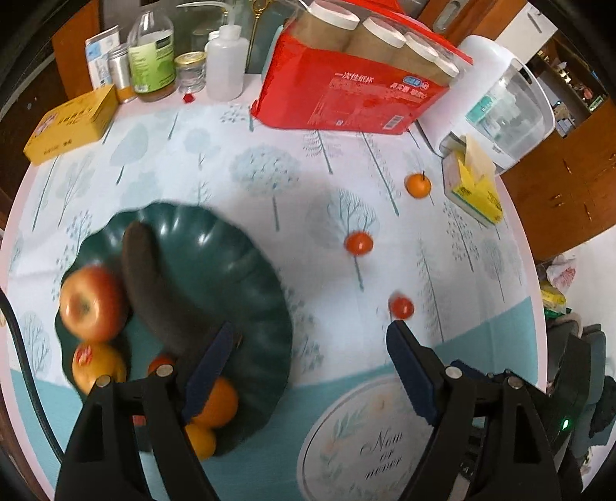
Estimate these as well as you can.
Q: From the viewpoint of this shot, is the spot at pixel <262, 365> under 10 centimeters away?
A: no
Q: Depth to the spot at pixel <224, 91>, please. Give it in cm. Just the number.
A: 28.3
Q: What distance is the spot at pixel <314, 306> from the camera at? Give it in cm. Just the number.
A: 23.5
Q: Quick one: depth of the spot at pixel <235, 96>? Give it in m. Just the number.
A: 0.301
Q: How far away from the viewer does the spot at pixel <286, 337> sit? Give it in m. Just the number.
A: 0.193
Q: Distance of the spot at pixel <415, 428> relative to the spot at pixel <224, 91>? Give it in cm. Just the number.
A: 54.4
